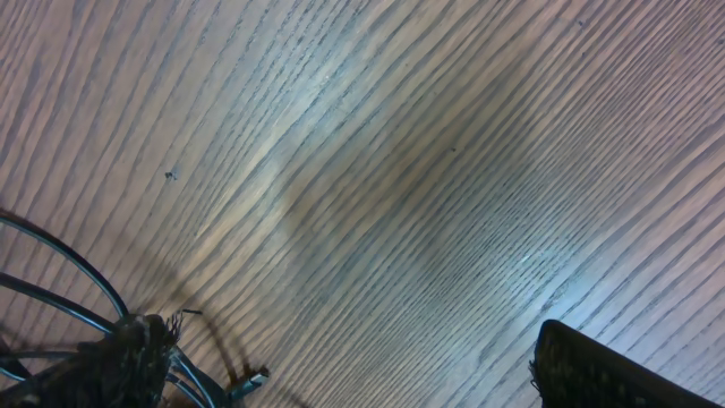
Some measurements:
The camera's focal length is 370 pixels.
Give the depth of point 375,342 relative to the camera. Roughly 21.1 centimetres.
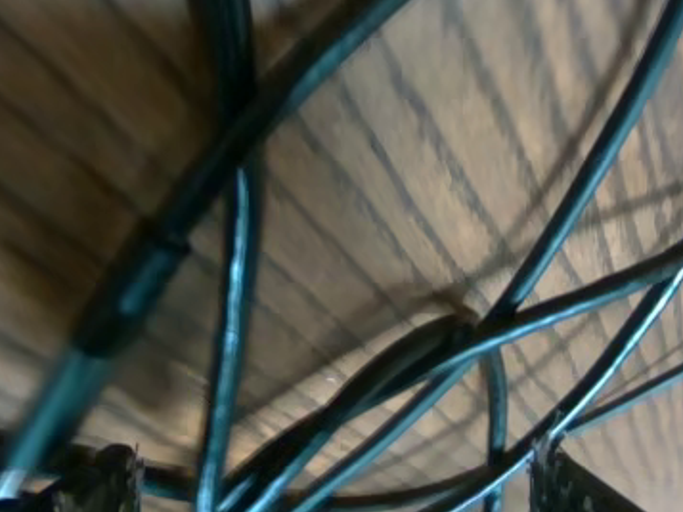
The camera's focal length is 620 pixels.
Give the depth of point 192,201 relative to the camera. Roughly 7.7 centimetres.
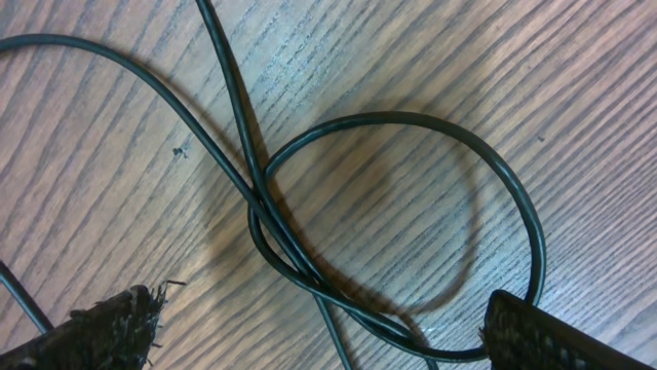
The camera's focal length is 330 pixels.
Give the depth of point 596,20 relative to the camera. Roughly 12.3 centimetres.
